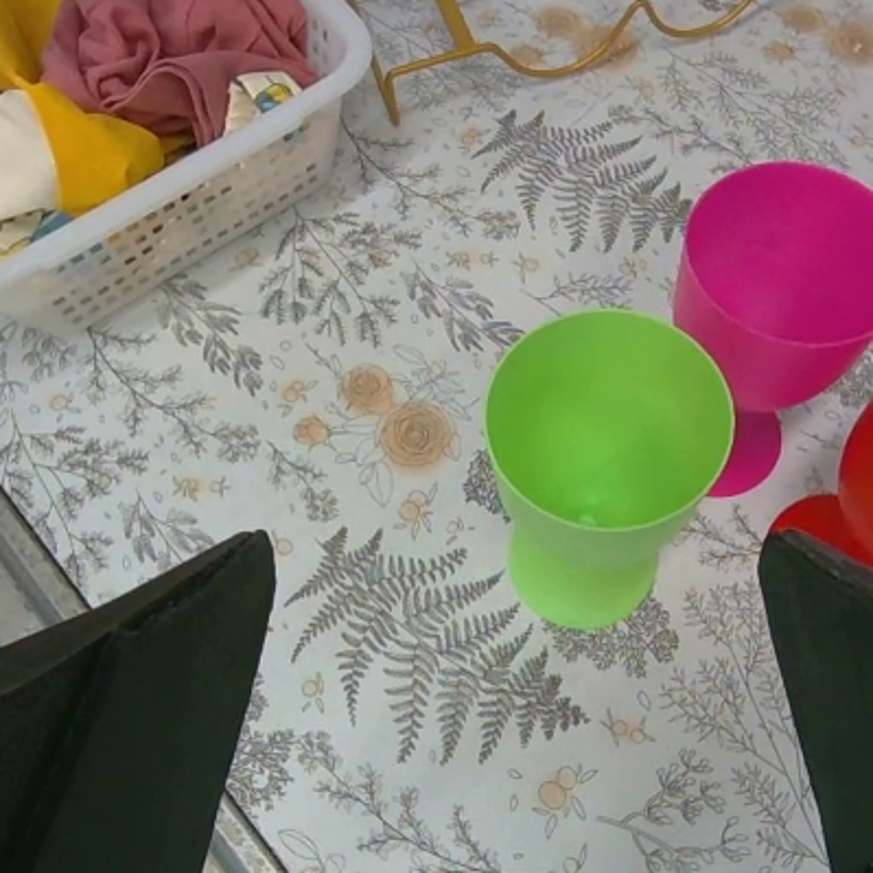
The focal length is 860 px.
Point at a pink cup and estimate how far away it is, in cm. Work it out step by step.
Location: (799, 257)
Edges: (683, 254), (836, 377)
Size in pixels = √((836 - 683)² + (377 - 254)²) = 196 px
Real size ≈ 7.7 cm
Distance = focal length · real size / size in pixels = 860 · 7.7 / 196 = 33.8 cm
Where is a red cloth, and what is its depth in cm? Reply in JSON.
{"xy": [176, 9], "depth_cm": 45.1}
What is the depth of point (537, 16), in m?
0.60
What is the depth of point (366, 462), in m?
0.46
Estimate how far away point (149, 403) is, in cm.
47.5
